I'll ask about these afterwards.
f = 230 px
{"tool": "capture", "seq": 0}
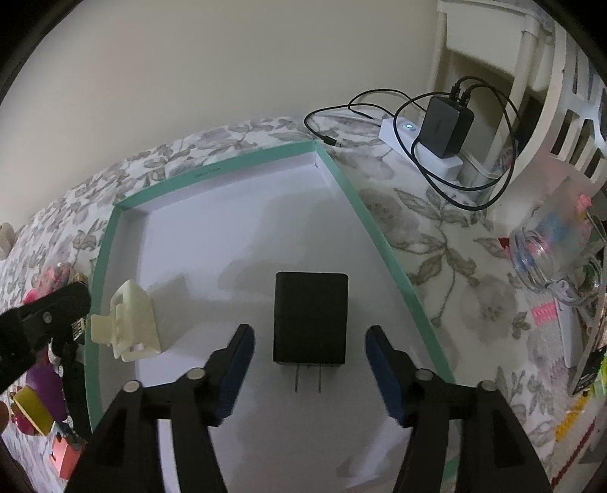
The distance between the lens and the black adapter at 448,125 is 175 millimeters.
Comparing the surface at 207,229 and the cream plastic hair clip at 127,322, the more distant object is the surface at 207,229.
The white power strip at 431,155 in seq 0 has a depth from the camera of 215 millimeters.
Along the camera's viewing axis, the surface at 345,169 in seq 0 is 234 millimeters out.
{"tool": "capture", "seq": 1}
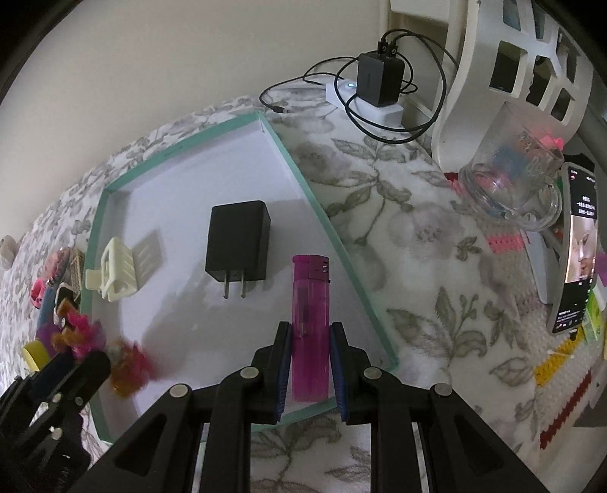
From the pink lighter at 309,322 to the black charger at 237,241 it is 72 millimeters.
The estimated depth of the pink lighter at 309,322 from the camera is 116 millimeters.
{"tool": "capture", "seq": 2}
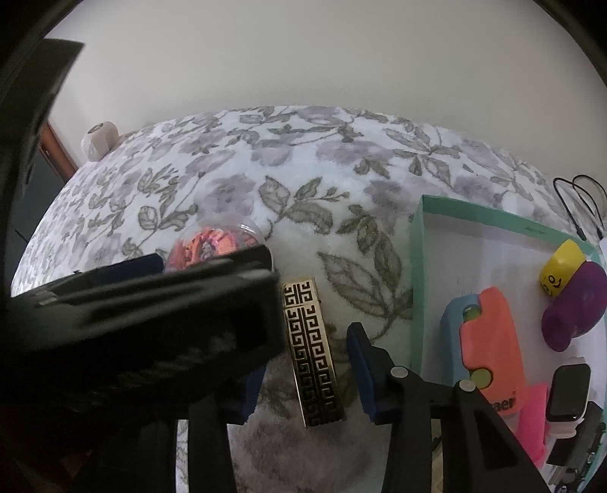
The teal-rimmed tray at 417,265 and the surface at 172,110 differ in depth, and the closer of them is the teal-rimmed tray at 417,265.
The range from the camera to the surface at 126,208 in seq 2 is 218 millimeters.
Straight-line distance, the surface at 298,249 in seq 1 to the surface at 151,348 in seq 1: 142 millimeters.
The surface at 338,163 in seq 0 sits 240 millimeters from the camera.
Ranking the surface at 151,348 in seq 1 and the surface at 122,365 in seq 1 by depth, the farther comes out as the surface at 151,348 in seq 1.
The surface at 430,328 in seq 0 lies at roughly 115 millimeters from the camera.
